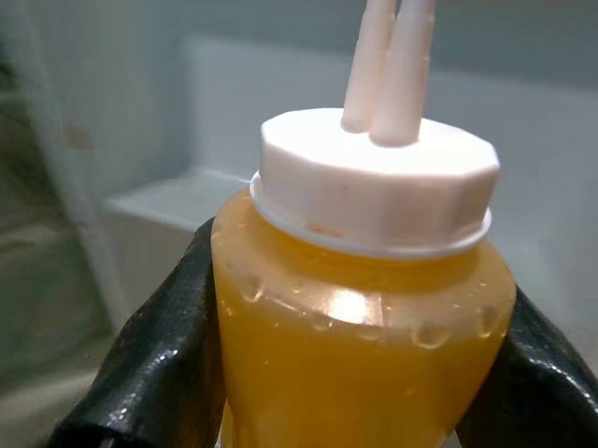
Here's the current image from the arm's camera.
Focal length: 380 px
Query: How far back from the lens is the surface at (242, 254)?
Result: Depth: 6.0 cm.
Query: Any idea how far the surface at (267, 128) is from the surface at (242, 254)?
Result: I'd say 2.2 cm.
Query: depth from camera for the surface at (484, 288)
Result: Its depth is about 6.1 cm.
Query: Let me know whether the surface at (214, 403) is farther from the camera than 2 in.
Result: Yes.
